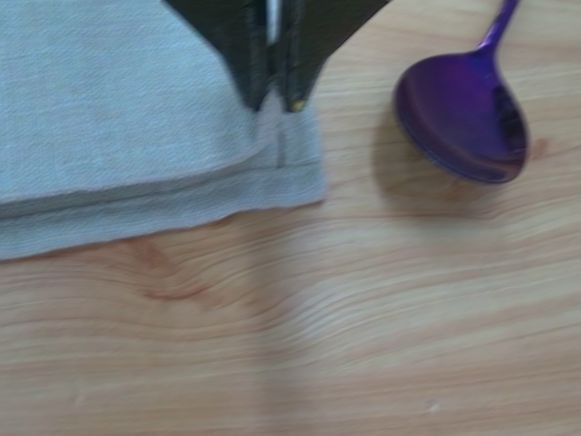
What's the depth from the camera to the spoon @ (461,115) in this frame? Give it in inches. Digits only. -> 6.2
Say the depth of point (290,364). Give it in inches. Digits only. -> 5.8
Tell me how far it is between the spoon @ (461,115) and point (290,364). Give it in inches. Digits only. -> 3.0
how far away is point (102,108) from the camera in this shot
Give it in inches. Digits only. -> 6.1
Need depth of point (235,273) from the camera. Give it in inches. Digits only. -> 6.0
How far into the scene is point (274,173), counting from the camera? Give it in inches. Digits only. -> 6.4
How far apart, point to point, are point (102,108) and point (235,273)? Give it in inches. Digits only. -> 2.1
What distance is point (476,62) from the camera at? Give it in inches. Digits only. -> 6.9
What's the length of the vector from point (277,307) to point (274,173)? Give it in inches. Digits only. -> 1.4
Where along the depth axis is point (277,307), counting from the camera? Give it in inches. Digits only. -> 6.0
